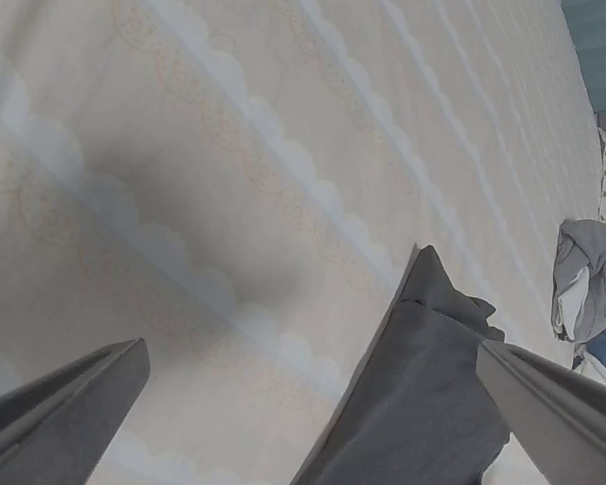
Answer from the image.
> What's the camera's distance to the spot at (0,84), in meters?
0.092 meters
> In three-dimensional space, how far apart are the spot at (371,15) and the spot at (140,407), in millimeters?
258 millimeters
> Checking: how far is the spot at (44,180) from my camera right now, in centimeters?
10.8 centimeters
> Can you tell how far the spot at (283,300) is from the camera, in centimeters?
18.1 centimeters
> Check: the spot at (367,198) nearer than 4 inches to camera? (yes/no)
No
